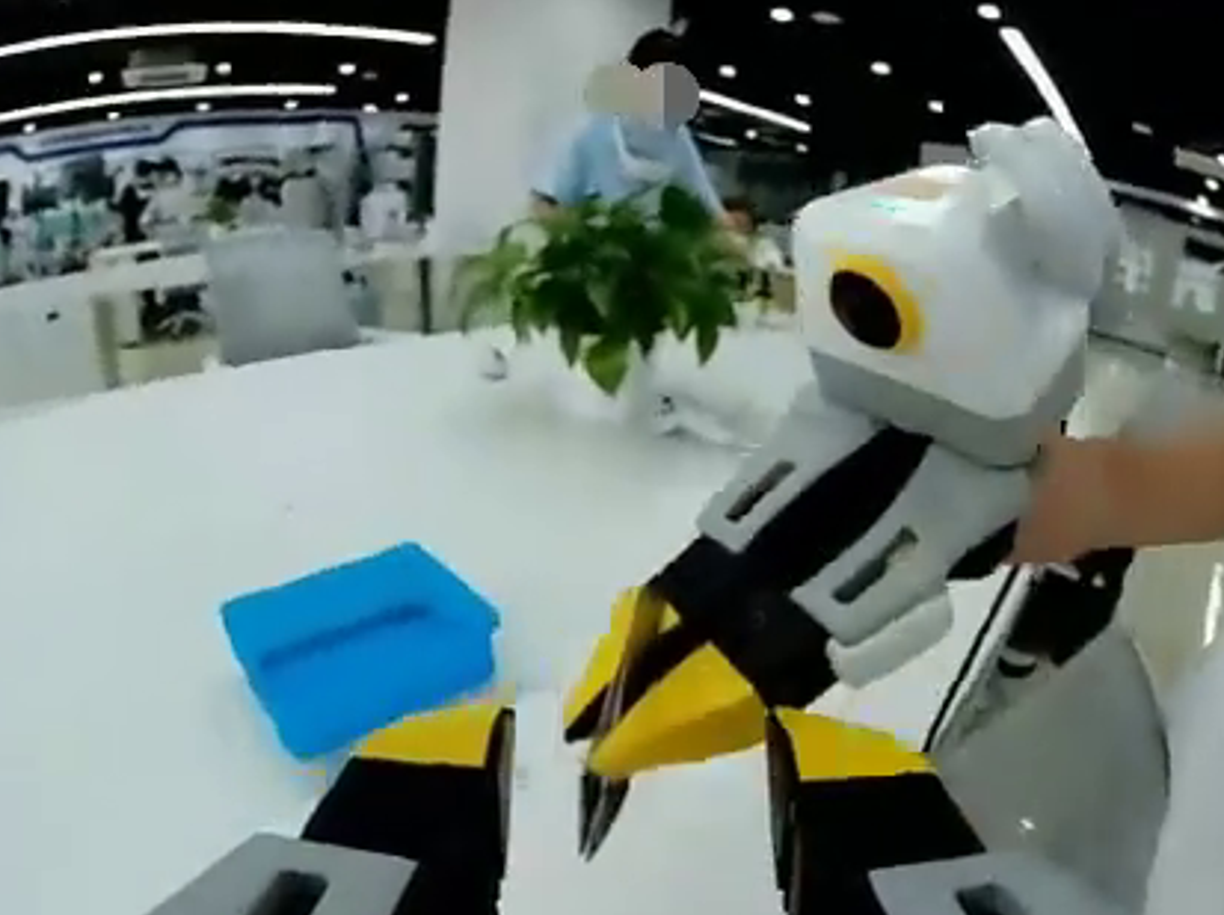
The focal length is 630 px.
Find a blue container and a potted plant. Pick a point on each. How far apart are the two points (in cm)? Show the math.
Blue container: at (368, 644), depth ~ 40.0 cm
Potted plant: at (606, 276), depth ~ 74.0 cm
Offset across the image ~ 36.2 cm
Depth offset = 74.0 - 40.0 = 34.0 cm
Total distance = sqrt(offset across the image**2 + depth offset**2) = sqrt(36.2**2 + 34.0**2) = 49.7 cm
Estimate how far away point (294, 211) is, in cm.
289.8
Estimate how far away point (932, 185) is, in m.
0.133
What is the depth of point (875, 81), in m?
4.730
